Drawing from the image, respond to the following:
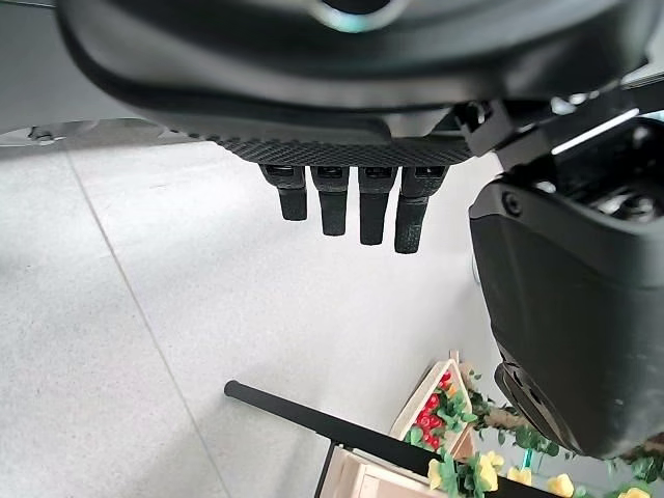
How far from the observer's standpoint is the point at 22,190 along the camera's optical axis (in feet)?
1.446

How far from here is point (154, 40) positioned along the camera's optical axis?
0.045 metres

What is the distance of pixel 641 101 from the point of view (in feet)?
0.291

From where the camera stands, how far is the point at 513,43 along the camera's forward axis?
43 mm

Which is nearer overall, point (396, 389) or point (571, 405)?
point (571, 405)

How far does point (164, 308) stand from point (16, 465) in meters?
0.279

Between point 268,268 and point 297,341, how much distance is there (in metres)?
0.207

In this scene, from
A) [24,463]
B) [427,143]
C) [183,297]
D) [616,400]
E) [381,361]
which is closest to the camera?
[616,400]

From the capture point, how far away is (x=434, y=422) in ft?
3.973

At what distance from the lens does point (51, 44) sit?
242mm

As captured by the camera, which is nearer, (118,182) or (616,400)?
(616,400)

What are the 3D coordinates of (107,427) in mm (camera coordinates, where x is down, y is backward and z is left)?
(267, -501, 387)

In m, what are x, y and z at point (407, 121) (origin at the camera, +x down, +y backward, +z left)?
(-0.026, -0.060, -0.011)

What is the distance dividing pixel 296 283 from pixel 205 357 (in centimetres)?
27.7

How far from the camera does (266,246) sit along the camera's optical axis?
761 mm

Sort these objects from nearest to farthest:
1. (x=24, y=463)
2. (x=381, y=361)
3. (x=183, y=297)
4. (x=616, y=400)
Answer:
(x=616, y=400), (x=24, y=463), (x=183, y=297), (x=381, y=361)

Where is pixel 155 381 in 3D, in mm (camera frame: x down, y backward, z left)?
(213, -558, 344)

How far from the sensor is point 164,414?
56.5 cm

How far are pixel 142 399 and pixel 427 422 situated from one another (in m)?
0.983

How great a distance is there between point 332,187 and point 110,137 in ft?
1.876

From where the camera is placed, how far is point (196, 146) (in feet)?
2.115

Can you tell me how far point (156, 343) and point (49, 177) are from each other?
12.02 inches

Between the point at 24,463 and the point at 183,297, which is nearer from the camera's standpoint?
the point at 24,463
